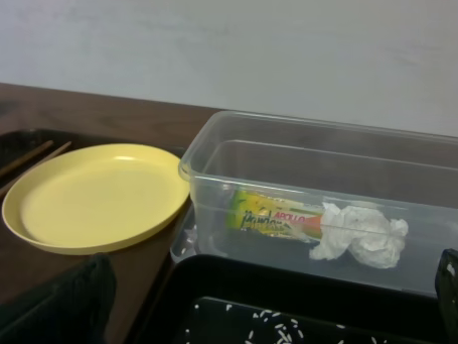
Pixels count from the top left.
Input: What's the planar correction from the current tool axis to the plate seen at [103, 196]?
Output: left 18.9 centimeters, down 11.8 centimeters
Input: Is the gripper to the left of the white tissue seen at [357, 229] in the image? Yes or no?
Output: yes
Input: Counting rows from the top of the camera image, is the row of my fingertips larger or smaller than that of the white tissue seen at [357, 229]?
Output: larger
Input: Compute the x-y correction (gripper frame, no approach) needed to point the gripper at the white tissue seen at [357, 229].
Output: right 7.0 centimeters, down 8.6 centimeters
